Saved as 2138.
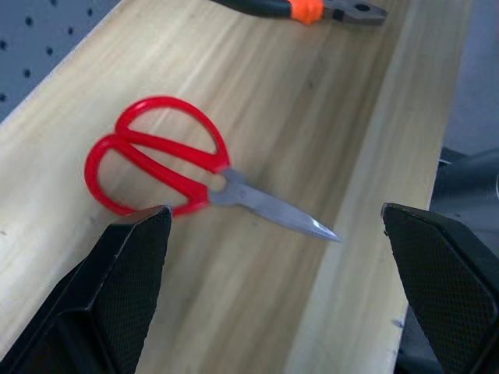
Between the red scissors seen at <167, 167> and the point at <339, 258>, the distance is 0.125 metres.
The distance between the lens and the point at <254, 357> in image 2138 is 0.171 metres.
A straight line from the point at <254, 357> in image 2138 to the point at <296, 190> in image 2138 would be 0.106 metres long.
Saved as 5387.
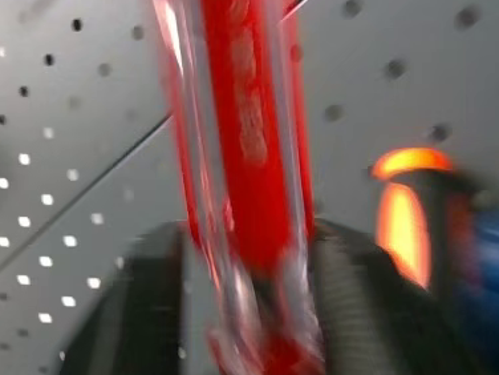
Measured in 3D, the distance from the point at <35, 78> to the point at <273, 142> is 0.210 metres.
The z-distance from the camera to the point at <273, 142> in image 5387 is 0.088 metres.
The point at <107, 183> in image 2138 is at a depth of 0.200 metres.
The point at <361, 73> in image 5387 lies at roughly 0.199 metres from the camera.
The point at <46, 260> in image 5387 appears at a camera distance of 0.287 metres.
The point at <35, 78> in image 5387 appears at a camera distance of 0.258 metres.
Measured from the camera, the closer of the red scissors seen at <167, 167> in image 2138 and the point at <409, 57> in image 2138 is the red scissors seen at <167, 167> in image 2138.
